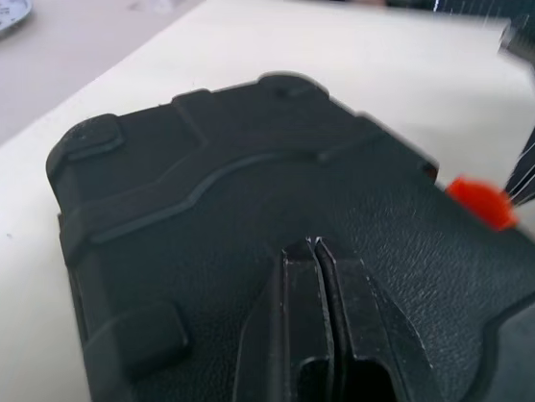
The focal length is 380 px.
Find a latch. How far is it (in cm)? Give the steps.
Position in the image: (481, 200)
Endpoints: (456, 177), (516, 224)
Span in the image = √((516 − 456)² + (224 − 177)²) = 76 px
Actual span ≈ 2.9 cm
Distance from the camera = focal length × actual span ÷ span in the image = 380 × 2.9 ÷ 76 = 14.5 cm
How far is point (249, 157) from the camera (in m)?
0.150
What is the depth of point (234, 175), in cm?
14.3
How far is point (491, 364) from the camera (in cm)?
9.4
